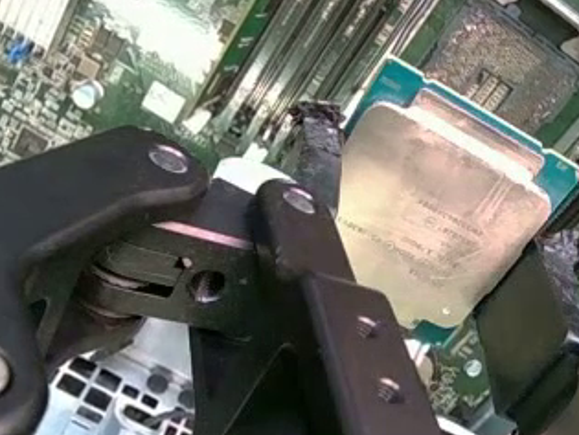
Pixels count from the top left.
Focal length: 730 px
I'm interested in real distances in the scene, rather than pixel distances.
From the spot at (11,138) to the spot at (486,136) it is 0.21 meters.
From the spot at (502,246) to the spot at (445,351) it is 0.18 meters.
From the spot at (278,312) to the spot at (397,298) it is 0.07 meters.
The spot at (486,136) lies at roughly 0.14 meters from the camera.
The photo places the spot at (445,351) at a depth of 0.31 meters.
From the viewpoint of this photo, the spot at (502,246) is 0.14 meters away.
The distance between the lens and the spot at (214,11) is 0.26 meters.
